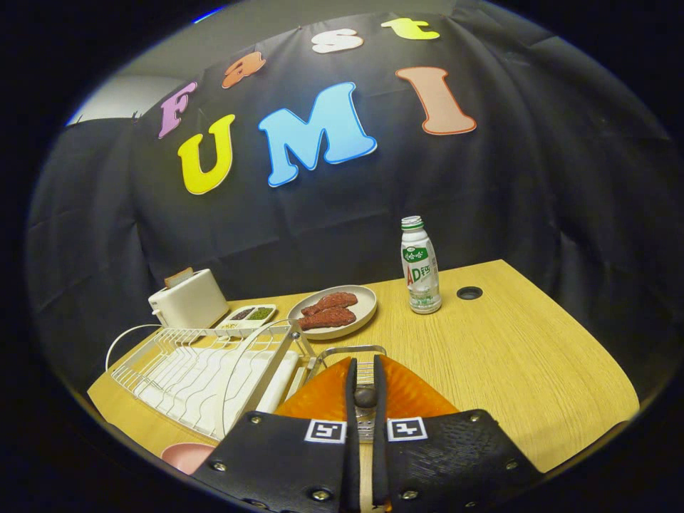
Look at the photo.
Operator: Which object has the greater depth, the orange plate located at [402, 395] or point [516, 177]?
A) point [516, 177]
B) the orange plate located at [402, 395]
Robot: A) point [516, 177]
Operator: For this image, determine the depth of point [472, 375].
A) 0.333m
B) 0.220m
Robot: B) 0.220m
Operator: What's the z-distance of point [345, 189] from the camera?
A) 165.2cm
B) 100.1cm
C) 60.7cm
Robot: C) 60.7cm
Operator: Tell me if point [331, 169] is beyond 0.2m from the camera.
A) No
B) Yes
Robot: B) Yes
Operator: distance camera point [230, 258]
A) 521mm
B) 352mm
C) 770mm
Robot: C) 770mm
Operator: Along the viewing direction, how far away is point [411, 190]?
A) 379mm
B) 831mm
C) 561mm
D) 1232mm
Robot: C) 561mm
